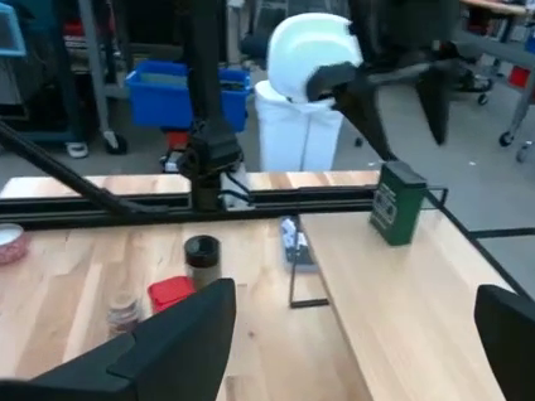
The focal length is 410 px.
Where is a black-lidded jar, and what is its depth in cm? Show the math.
Location: (201, 246)
Edges: (187, 264), (220, 262)
Apparent size = √((220 − 187)² + (264 − 262)²) = 33 px
True size ≈ 3.9 cm
Distance from the camera = focal length × true size / apparent size = 410 × 3.9 / 33 = 48.5 cm
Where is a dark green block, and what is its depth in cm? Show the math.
Location: (403, 184)
Edges: (388, 243), (407, 166)
Apparent size = √((407 − 388)² + (243 − 166)²) = 79 px
True size ≈ 8.9 cm
Distance from the camera = focal length × true size / apparent size = 410 × 8.9 / 79 = 46.2 cm
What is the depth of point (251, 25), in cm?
314.0
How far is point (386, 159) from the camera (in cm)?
41.2
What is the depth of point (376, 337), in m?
0.35
